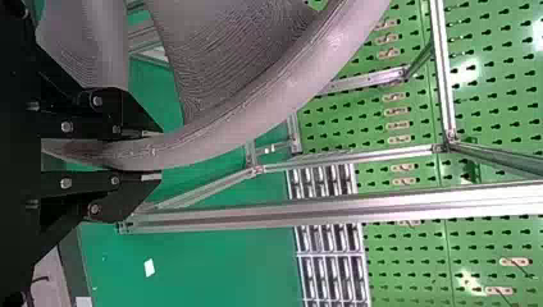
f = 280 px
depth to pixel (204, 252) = 45.8 centimetres.
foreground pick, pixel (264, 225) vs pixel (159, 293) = Pixel (264, 225).
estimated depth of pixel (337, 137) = 103.3 centimetres.
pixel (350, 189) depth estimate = 89.0 centimetres.
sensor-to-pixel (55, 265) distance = 71.0 centimetres.
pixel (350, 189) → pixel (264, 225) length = 69.2 centimetres.
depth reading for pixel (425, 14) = 90.4 centimetres.
